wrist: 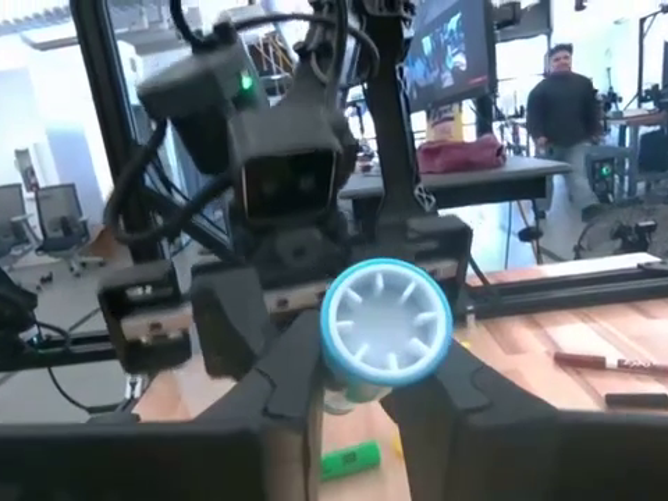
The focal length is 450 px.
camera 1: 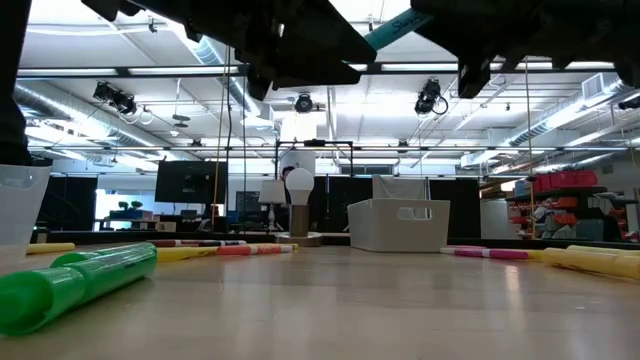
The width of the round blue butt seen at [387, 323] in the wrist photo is 0.021 meters.
